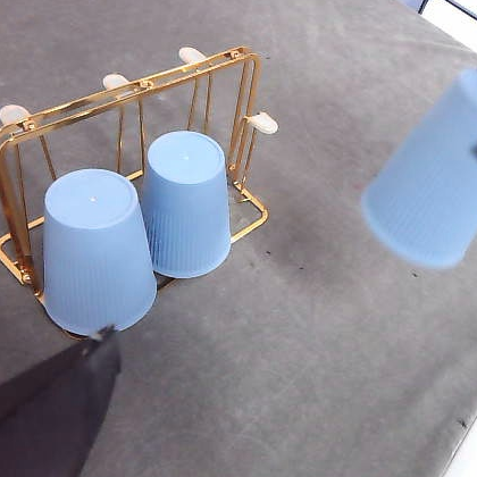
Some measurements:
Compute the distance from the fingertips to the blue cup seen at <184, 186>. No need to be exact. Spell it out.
Twenty-eight centimetres
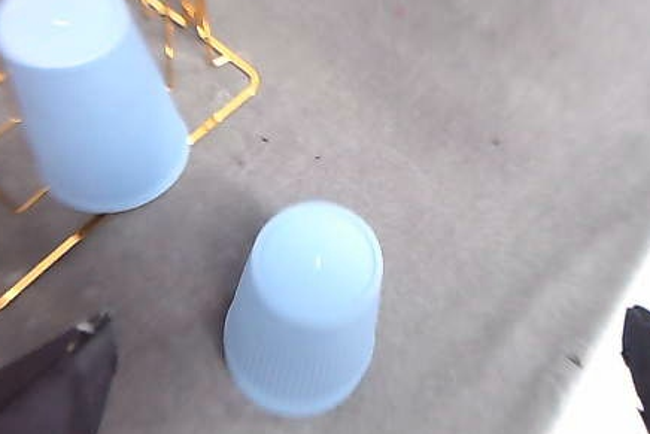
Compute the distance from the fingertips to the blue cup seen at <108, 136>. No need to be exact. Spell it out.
Twenty-five centimetres
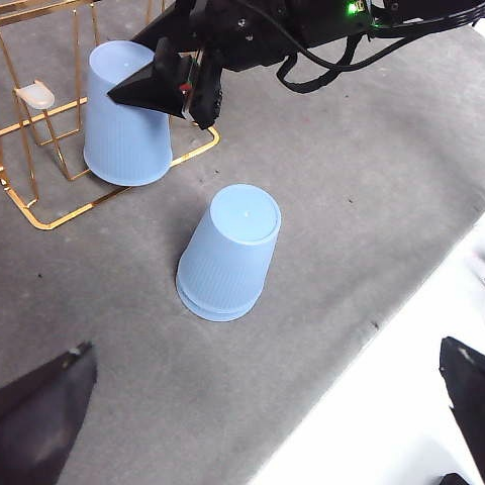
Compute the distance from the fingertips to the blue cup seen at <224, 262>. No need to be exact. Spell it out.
Twenty-five centimetres
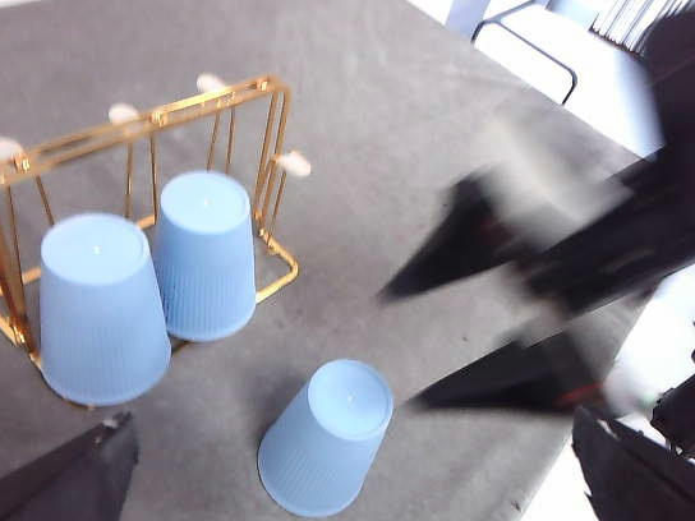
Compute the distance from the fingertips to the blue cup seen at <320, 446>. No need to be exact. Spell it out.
Twenty-five centimetres
